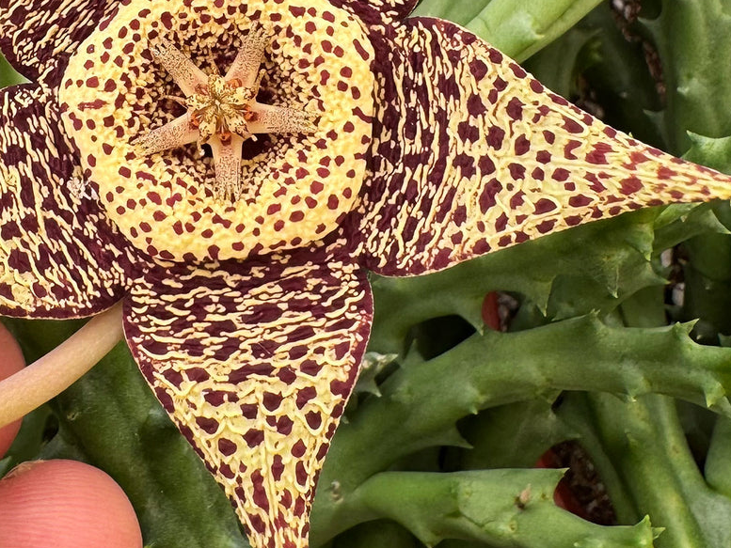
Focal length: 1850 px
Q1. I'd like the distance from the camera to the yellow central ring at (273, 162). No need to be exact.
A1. 125 millimetres

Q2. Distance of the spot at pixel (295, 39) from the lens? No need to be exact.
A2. 125 millimetres

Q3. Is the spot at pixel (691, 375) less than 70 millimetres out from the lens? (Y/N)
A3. N

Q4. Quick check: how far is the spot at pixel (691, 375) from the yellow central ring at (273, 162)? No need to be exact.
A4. 33 millimetres

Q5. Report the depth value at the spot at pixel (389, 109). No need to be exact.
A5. 125 millimetres

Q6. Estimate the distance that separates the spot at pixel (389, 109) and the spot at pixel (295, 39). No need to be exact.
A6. 8 millimetres

